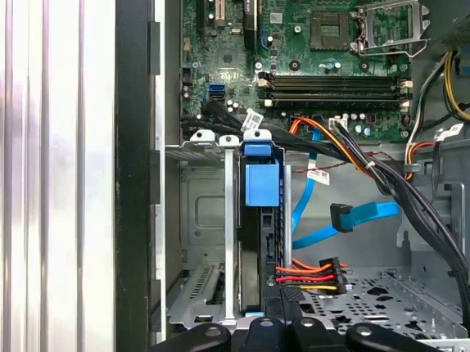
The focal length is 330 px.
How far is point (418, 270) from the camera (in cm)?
34.0
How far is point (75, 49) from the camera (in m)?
0.36
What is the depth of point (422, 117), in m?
0.35
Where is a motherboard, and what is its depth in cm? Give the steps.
Position in the image: (272, 42)
Edge pixels: (182, 56), (409, 59)
Span in the image = sqrt((409 - 182)^2 + (59 - 56)^2) = 227 px
True span: about 24.5 cm
Distance from the camera = focal length * true span / span in the image = 330 * 24.5 / 227 = 35.6 cm
